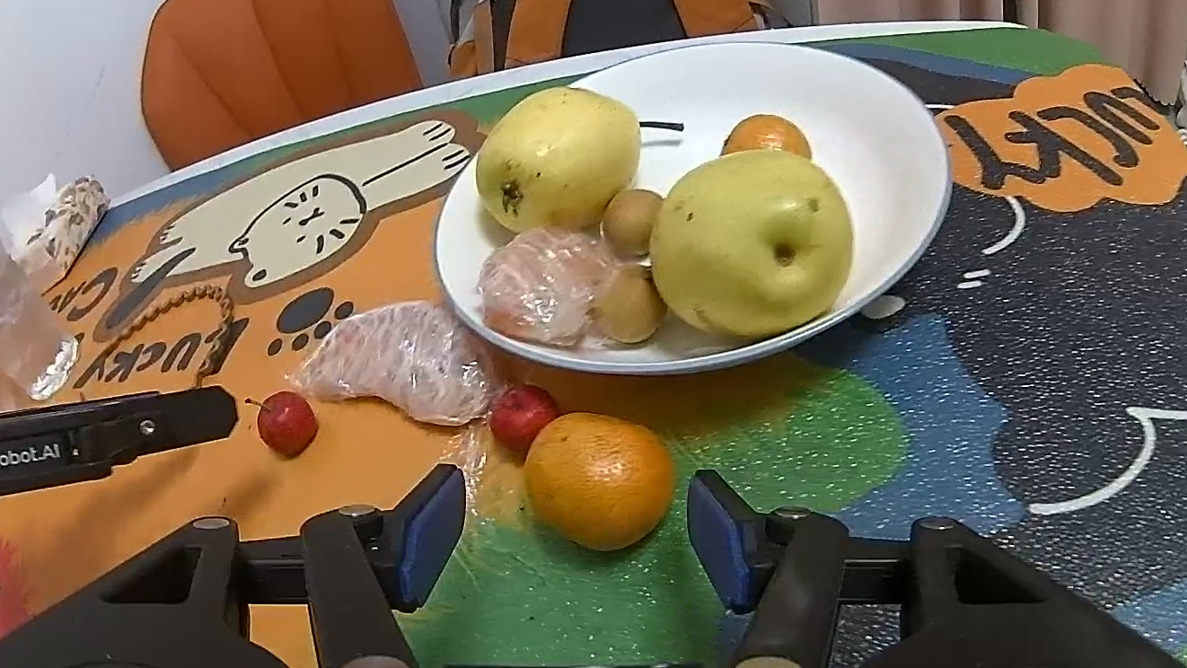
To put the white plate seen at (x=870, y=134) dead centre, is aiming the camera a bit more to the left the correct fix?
no

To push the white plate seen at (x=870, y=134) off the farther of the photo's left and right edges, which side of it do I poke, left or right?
right

